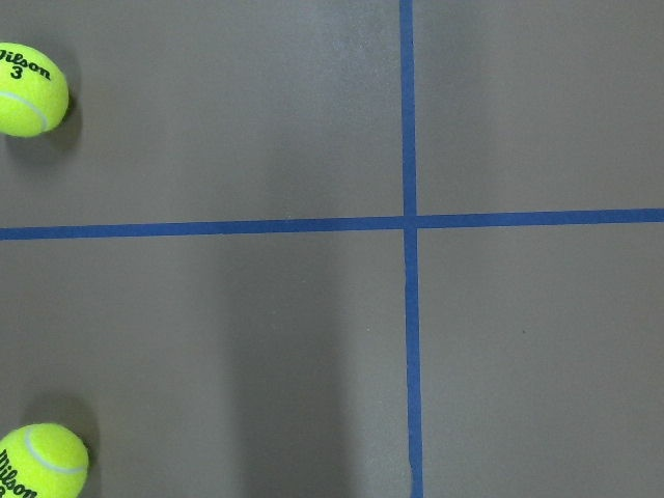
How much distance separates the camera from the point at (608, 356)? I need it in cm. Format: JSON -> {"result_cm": 35.0}
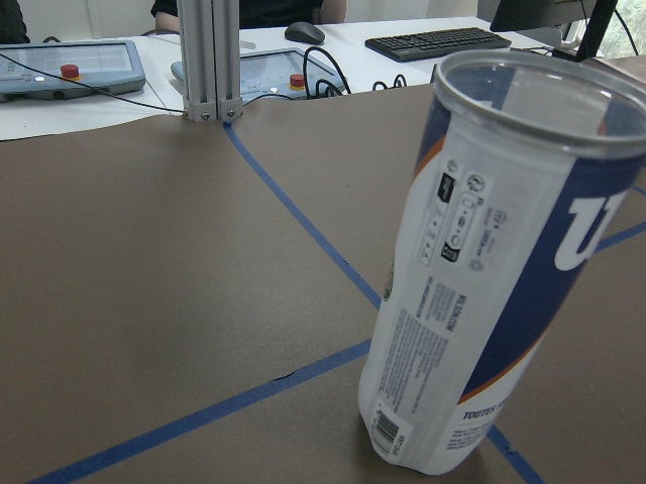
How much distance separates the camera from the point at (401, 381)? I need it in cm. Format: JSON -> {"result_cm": 21.7}
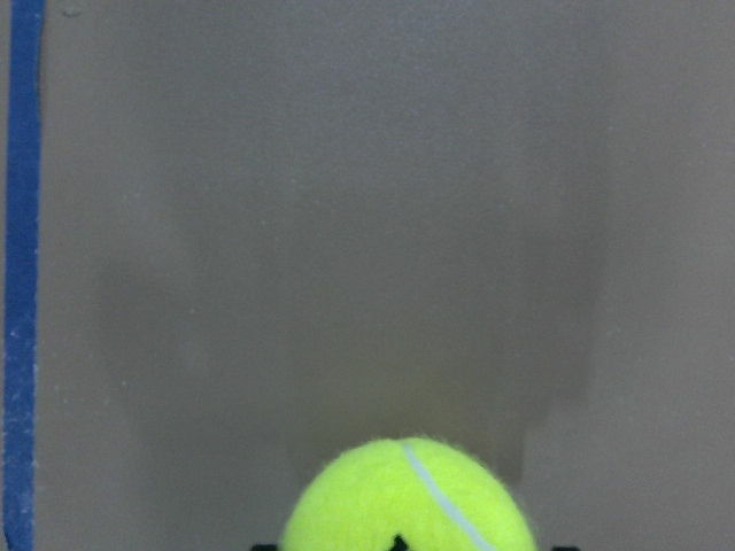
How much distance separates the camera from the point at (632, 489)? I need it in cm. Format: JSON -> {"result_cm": 18.1}
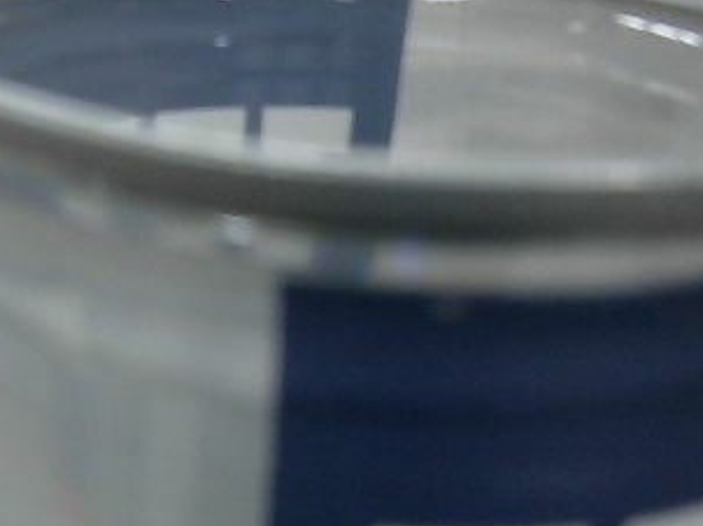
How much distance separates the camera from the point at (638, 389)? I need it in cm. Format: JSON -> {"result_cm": 13.3}
